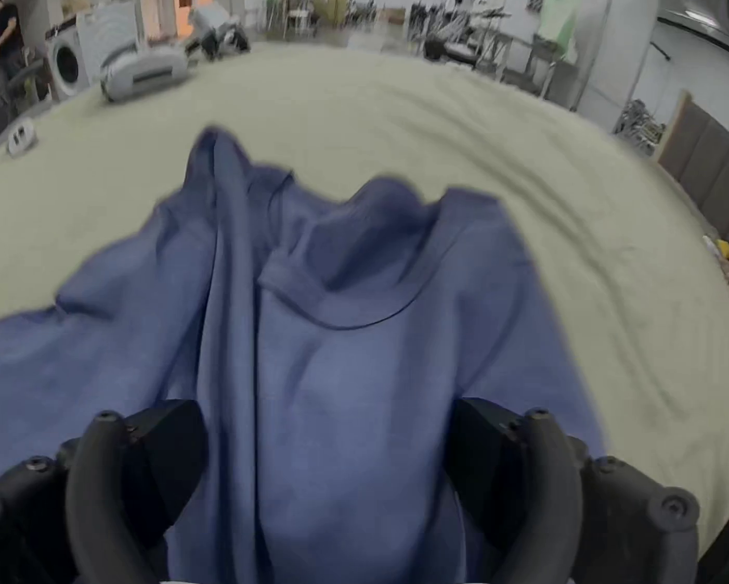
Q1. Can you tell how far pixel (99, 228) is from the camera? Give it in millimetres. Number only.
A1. 155

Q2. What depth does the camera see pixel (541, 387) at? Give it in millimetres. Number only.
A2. 150

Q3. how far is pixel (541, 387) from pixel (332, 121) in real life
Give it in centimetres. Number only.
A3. 32.3

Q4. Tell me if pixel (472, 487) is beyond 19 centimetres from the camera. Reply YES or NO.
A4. NO.

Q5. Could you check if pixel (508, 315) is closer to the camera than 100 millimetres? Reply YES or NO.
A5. NO.

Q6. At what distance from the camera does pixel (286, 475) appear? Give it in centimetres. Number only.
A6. 11.1

